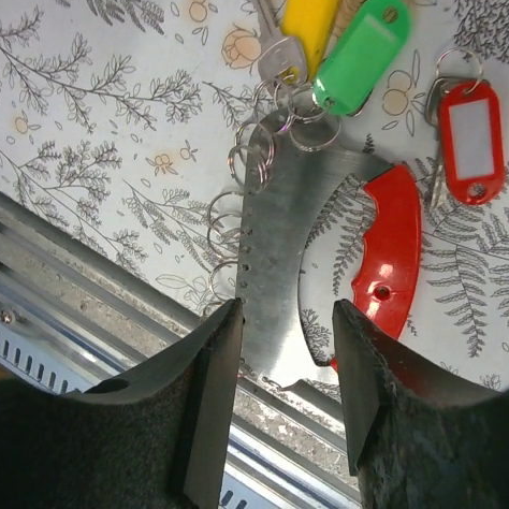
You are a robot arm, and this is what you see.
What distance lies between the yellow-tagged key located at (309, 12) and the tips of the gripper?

Approx. 11.5 centimeters

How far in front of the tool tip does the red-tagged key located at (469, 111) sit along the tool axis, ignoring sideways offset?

Approx. 6.7 centimeters

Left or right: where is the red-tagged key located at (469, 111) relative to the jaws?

Right

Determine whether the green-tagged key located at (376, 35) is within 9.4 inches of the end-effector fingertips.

Yes

